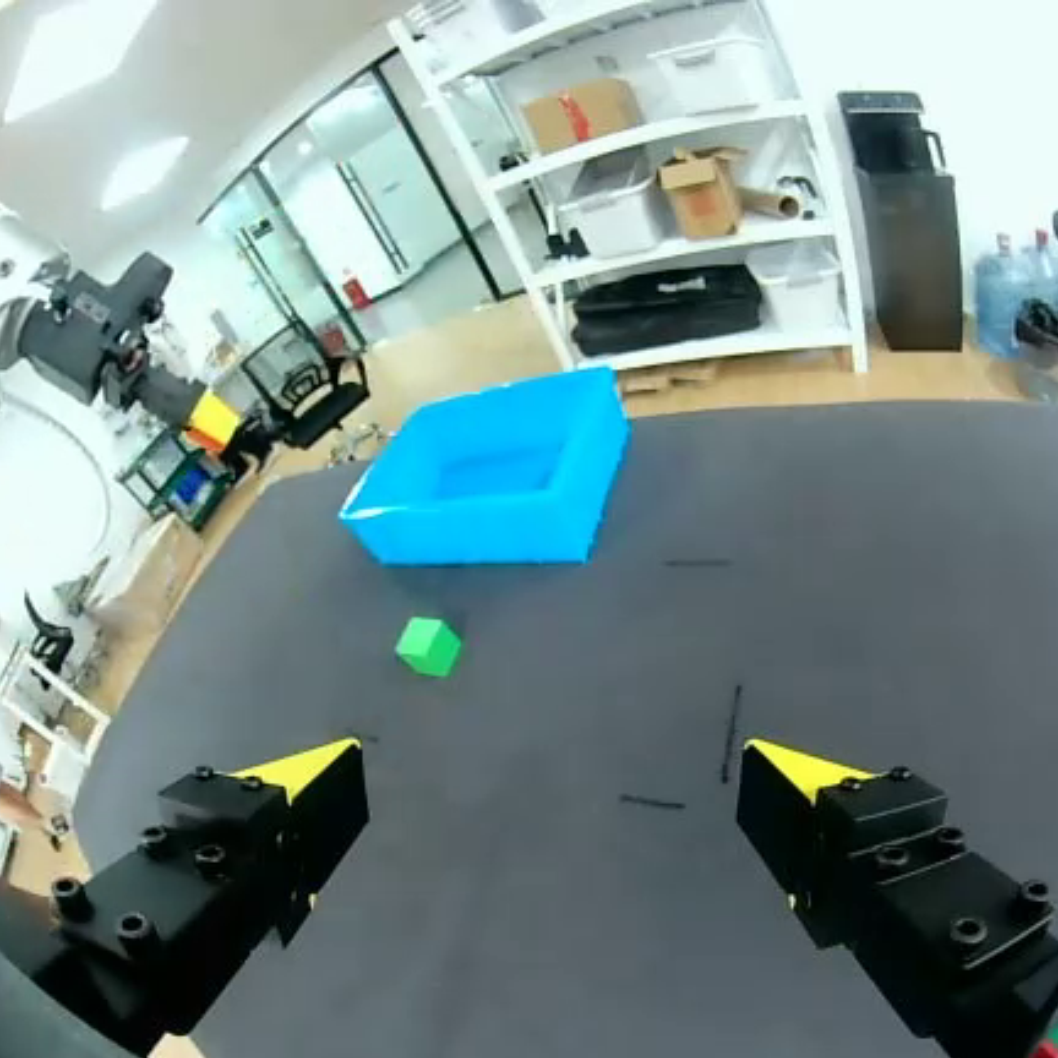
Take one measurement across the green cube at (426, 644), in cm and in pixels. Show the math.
Real size ~ 4.5 cm
Opposite edges: (405, 630), (456, 664)
Size in the image = sqrt((456 - 405)**2 + (664 - 630)**2) = 61 px
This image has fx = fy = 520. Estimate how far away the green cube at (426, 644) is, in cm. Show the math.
Depth = focal length * real size / size in the image = 520 * 4.5 / 61 = 38.4 cm
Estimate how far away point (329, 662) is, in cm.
42.7
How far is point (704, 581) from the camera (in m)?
0.334
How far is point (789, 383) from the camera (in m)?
1.607
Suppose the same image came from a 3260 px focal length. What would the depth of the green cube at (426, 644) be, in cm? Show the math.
Depth = focal length * real size / size in the image = 3260 * 4.5 / 61 = 240.5 cm
